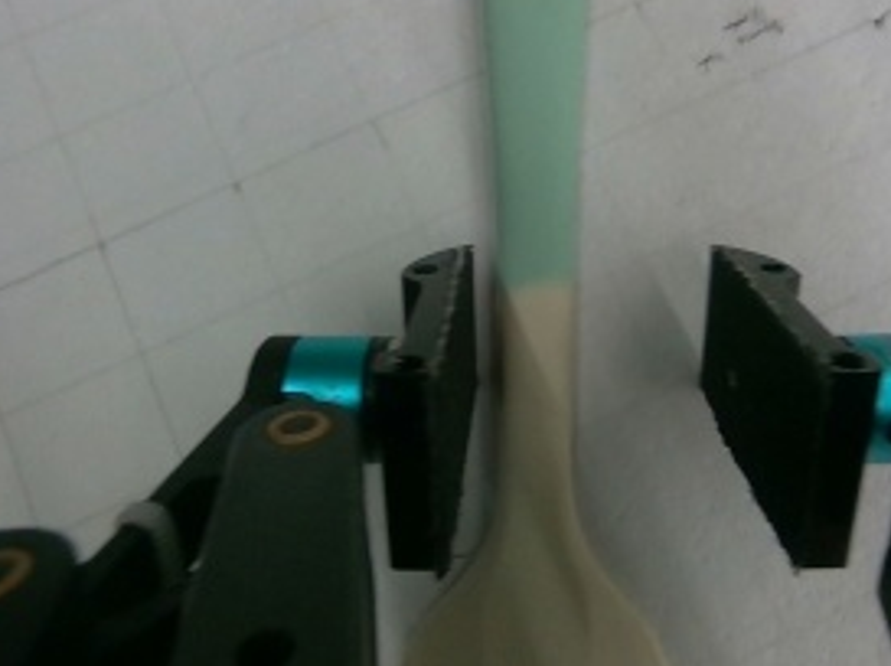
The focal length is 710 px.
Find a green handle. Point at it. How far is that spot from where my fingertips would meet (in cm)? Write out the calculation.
Where the fingertips would meet: at (573, 334), depth ~ 11.2 cm
Green handle: at (546, 174), depth ~ 11.3 cm
Ahead = object depth - fingertip depth = 11.3 - 11.2 = 0.1 cm
Right of the fingertips ~ -0.4 cm
Down from the fingertips ~ -2.5 cm
Distance = sqrt(ahead**2 + right**2 + down**2) = sqrt(0.1**2 + (-0.4)**2 + (-2.5)**2) = 2.5 cm
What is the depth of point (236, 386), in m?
0.110
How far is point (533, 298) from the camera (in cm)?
11.0
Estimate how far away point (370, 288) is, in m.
0.112
